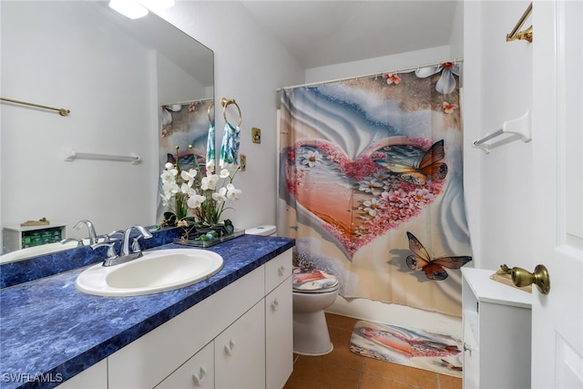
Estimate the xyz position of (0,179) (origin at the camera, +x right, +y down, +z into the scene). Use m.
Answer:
(-0.88, -0.05, 0.77)

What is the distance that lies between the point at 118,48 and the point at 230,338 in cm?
127

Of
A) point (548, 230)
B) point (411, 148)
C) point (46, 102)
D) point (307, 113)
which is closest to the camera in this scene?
point (548, 230)

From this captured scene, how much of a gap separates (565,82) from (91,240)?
56.8 inches

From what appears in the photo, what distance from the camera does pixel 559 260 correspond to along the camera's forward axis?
0.52 m

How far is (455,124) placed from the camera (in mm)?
1769

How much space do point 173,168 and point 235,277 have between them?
0.73 metres

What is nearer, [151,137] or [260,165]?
[151,137]

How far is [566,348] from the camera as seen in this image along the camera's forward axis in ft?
1.67

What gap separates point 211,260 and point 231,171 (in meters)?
0.85

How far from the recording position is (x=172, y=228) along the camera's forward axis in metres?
1.36

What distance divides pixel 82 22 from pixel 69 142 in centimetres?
47

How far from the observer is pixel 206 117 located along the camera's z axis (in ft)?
5.10

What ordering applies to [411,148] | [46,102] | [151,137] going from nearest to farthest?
[46,102] → [151,137] → [411,148]

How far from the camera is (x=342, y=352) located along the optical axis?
177cm

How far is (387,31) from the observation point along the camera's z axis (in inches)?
85.7

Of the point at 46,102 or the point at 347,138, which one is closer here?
the point at 46,102

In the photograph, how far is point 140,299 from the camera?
0.70 m

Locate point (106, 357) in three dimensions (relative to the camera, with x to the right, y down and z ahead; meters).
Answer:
(-0.37, 0.33, 0.52)

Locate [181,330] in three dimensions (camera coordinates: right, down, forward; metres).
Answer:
(-0.30, 0.37, 0.71)

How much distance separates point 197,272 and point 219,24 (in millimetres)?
1548

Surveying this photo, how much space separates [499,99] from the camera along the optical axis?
1.28 meters
